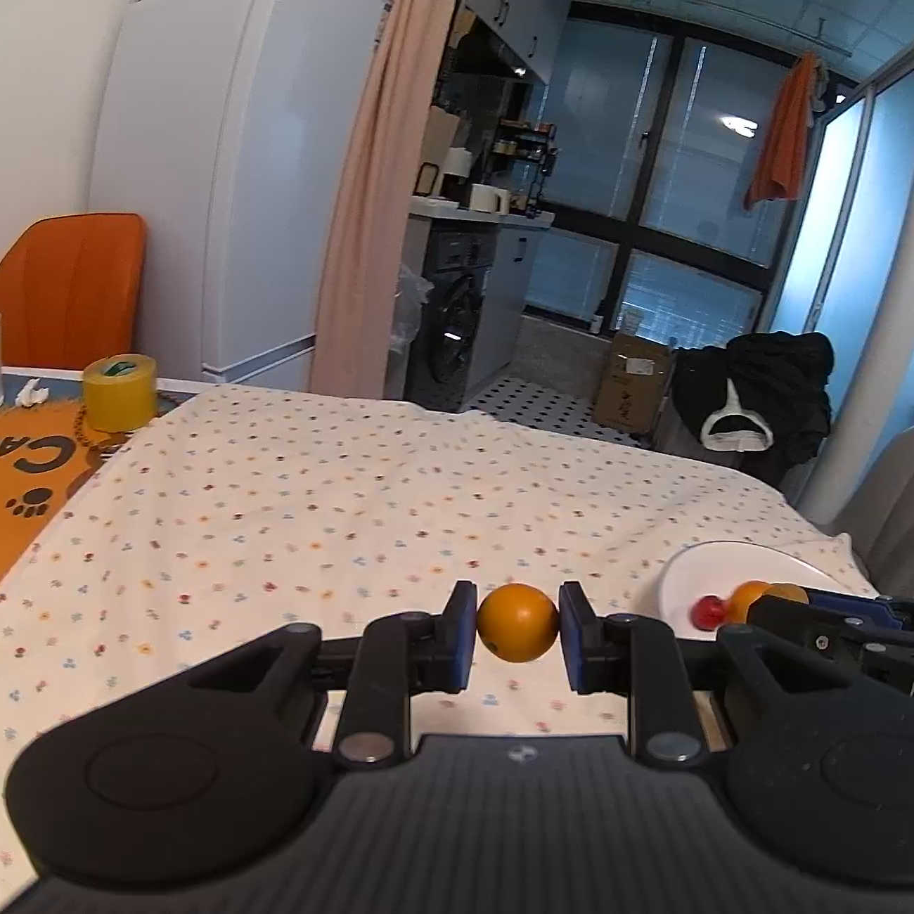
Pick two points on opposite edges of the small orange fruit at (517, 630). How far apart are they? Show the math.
Actual span ≈ 2.1 cm
Edges: (517, 583), (517, 663)
Span in the image = 663 − 583 = 80 px
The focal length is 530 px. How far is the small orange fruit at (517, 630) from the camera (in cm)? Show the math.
Distance from the camera = focal length × actual span ÷ span in the image = 530 × 2.1 ÷ 80 = 13.9 cm
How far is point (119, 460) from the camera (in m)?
0.324
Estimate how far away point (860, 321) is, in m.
1.279
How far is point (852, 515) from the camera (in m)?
1.165
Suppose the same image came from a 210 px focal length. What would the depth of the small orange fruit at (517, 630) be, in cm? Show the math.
Distance from the camera = focal length × actual span ÷ span in the image = 210 × 2.1 ÷ 80 = 5.5 cm
